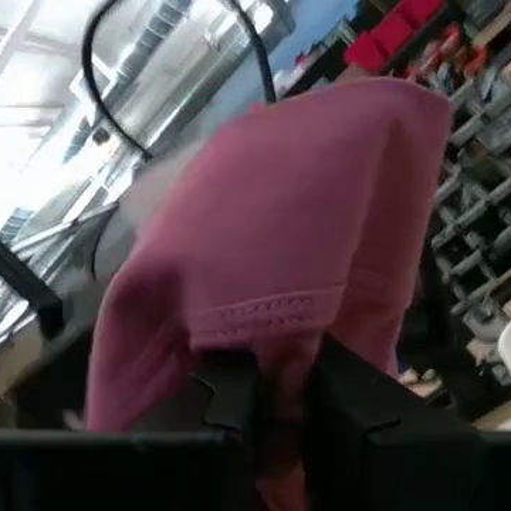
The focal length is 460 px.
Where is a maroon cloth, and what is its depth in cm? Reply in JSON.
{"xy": [273, 260], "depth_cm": 8.7}
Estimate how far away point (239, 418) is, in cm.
6.1
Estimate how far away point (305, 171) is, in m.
0.089
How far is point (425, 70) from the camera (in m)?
2.222
